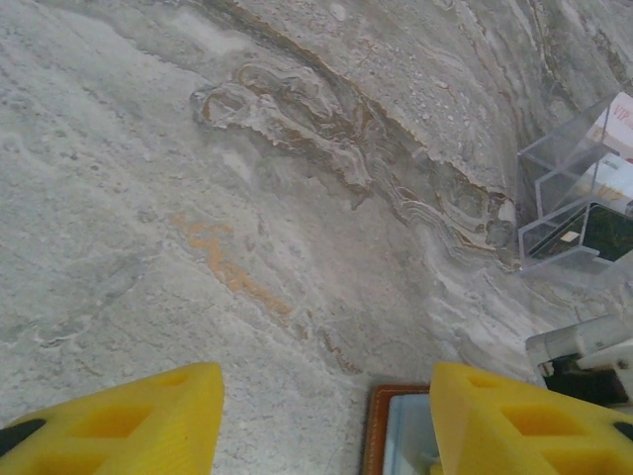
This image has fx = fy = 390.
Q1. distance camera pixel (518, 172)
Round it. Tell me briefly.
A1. Pixel (518, 172) sits about 29 cm away.

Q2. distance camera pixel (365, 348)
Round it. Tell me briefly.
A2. Pixel (365, 348) sits about 21 cm away.

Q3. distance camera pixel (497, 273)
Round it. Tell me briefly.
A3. Pixel (497, 273) sits about 27 cm away.

